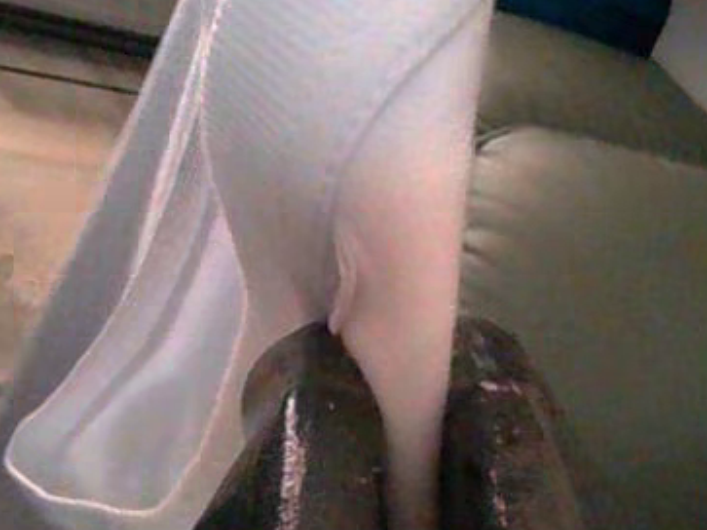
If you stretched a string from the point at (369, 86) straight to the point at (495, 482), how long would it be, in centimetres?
about 3 cm
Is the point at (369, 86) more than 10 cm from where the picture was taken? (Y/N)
N
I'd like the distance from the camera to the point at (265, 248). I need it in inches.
about 3 in
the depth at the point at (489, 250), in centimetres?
about 36 cm
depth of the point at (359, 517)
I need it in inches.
about 2 in
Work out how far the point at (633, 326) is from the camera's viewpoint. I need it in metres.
about 0.35 m
